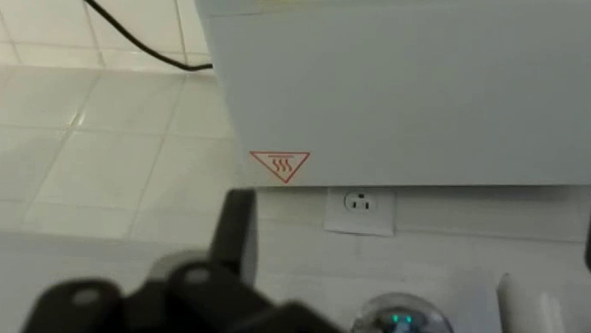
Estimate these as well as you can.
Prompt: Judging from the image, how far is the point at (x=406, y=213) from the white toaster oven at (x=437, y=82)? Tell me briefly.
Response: Around 17.6 centimetres, point to point.

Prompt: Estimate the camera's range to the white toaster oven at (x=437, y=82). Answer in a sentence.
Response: That's 51.7 centimetres.

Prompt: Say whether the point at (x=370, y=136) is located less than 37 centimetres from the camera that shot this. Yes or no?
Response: No

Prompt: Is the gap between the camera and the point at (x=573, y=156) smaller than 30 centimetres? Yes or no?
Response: No

